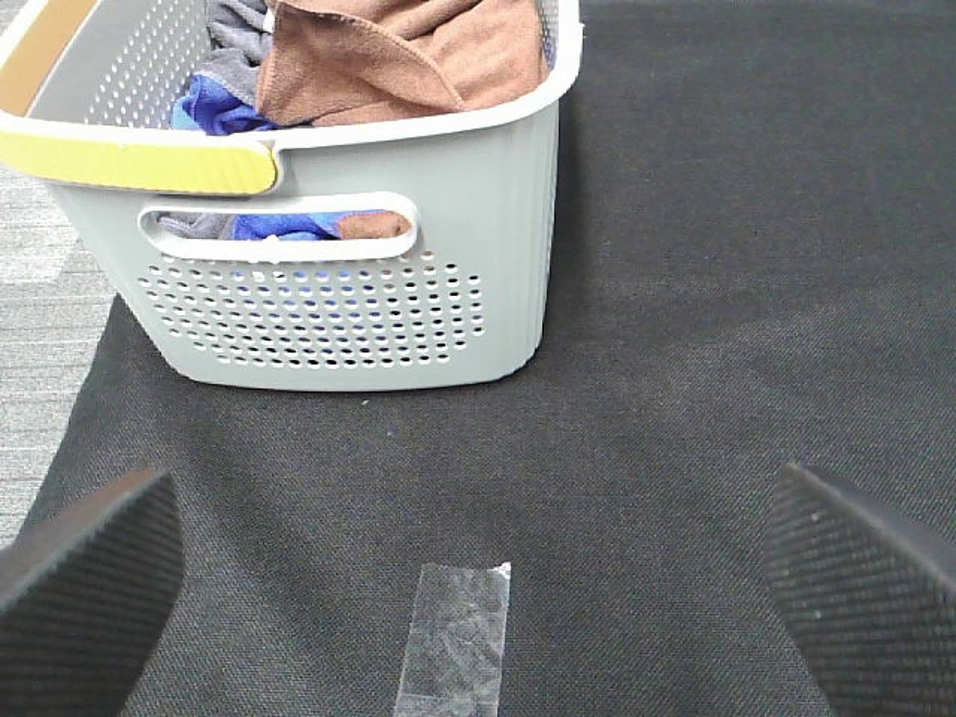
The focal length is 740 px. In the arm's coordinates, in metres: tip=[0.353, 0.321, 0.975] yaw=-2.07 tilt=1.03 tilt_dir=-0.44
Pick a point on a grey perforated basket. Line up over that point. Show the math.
Grey perforated basket: pixel (360, 286)
Going straight down, the gripper lands: below the picture
Gap right in the picture ≈ -0.065 m
Gap up in the picture ≈ 0.186 m
Picture right, in the arm's axes = (cos(yaw), sin(yaw)) = (cos(-2.07), sin(-2.07)) = (-0.479, -0.878)
Picture up, in the arm's axes = (-sin(yaw), cos(yaw)) = (0.878, -0.479)
Move = gap right × picture right + gap up × picture up = -0.065 × (-0.479, -0.878) + 0.186 × (0.878, -0.479) = (0.194, -0.032) m
Goal = tip + move = (0.353, 0.321) + (0.194, -0.032) = (0.547, 0.289) m
Distance to move = √(0.194² + (-0.032)²) = 0.197 m
Already lined up (within 0.02 m)? 0.197 ≥ 0.02, so no
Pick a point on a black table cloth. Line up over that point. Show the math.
Black table cloth: pixel (702, 299)
Going straight down, the gripper lands: below the picture
Gap right in the picture ≈ 0.128 m
Gap up in the picture ≈ 0.251 m
Picture right, in the arm's axes = (cos(yaw), sin(yaw)) = (cos(-2.07), sin(-2.07)) = (-0.479, -0.878)
Picture up, in the arm's axes = (-sin(yaw), cos(yaw)) = (0.878, -0.479)
Move = gap right × picture right + gap up × picture up = 0.128 × (-0.479, -0.878) + 0.251 × (0.878, -0.479) = (0.159, -0.233) m
Goal = tip + move = (0.353, 0.321) + (0.159, -0.233) = (0.512, 0.088) m
Distance to move = √(0.159² + (-0.233)²) = 0.282 m
Already lined up (within 0.02 m)? 0.282 ≥ 0.02, so no
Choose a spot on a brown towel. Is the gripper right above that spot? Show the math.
Brown towel: pixel (392, 57)
Going straight down, the gripper lands: below the picture
Gap right in the picture ≈ -0.060 m
Gap up in the picture ≈ 0.357 m
Picture right, in the arm's axes = (cos(yaw), sin(yaw)) = (cos(-2.07), sin(-2.07)) = (-0.479, -0.878)
Picture up, in the arm's axes = (-sin(yaw), cos(yaw)) = (0.878, -0.479)
Move = gap right × picture right + gap up × picture up = -0.060 × (-0.479, -0.878) + 0.357 × (0.878, -0.479) = (0.342, -0.118) m
Goal = tip + move = (0.353, 0.321) + (0.342, -0.118) = (0.695, 0.203) m
Distance to move = √(0.342² + (-0.118)²) = 0.362 m
Lined up (within 0.02 m)? 0.362 ≥ 0.02, so no
